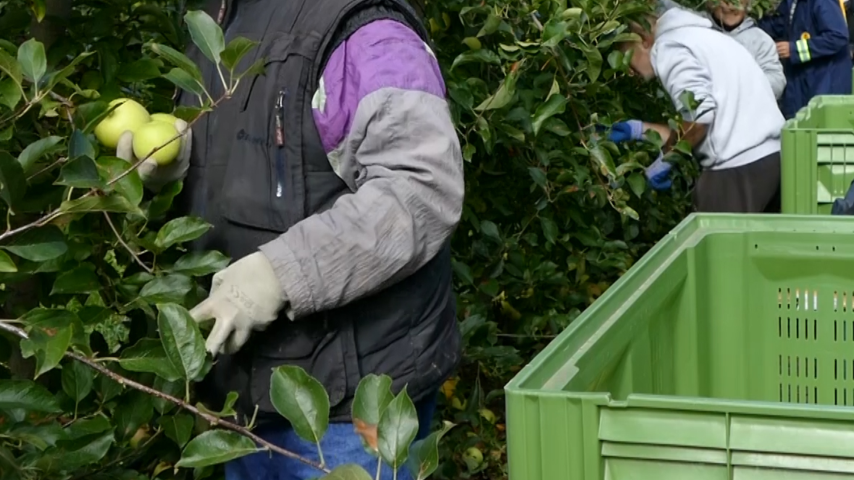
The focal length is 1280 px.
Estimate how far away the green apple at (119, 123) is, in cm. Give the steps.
Edge pixels: (96, 138), (140, 104)
True span ≈ 8.5 cm
Span in the image = √((140 − 96)² + (138 − 104)²) = 56 px
Distance = focal length × true span ÷ span in the image = 1280 × 8.5 ÷ 56 = 194.3 cm
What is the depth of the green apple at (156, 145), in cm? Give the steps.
Edge pixels: (132, 143), (180, 143)
True span ≈ 7.1 cm
Span in the image = 180 − 132 = 48 px
Distance = focal length × true span ÷ span in the image = 1280 × 7.1 ÷ 48 = 189.3 cm
